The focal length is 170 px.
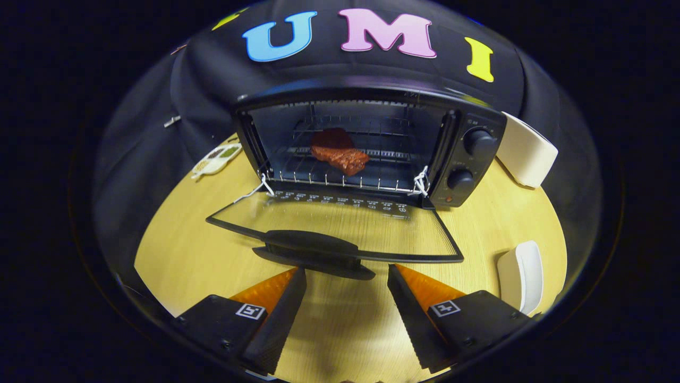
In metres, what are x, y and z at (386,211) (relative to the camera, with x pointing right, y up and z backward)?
(0.065, -0.024, -0.264)

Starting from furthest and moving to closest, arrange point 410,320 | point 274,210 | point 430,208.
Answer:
point 274,210, point 430,208, point 410,320

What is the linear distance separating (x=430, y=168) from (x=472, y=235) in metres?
0.147

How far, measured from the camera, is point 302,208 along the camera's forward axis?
28.3cm

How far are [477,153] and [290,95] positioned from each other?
0.704 feet

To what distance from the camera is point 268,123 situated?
0.231m

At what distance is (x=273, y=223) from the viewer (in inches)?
10.38

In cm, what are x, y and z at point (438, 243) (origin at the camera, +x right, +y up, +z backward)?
(13.5, -7.4, -21.7)

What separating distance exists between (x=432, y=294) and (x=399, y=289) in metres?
0.029

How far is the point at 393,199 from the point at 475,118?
0.186 meters

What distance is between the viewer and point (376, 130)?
36.7 cm

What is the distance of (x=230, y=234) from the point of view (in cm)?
25.0

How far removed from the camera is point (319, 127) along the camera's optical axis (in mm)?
383

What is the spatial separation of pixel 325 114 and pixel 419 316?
478 millimetres

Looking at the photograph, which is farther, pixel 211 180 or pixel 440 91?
pixel 211 180

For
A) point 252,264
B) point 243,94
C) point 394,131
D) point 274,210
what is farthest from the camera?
point 243,94

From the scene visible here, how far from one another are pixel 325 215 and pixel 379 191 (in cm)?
9.5

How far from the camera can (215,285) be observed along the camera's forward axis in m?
0.180

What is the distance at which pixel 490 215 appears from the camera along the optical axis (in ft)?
0.779

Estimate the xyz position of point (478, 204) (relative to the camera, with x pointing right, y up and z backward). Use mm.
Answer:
(254, -13, -260)

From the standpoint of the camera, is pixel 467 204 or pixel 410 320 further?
pixel 467 204

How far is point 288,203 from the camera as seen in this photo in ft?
0.967

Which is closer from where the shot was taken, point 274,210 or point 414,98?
point 414,98
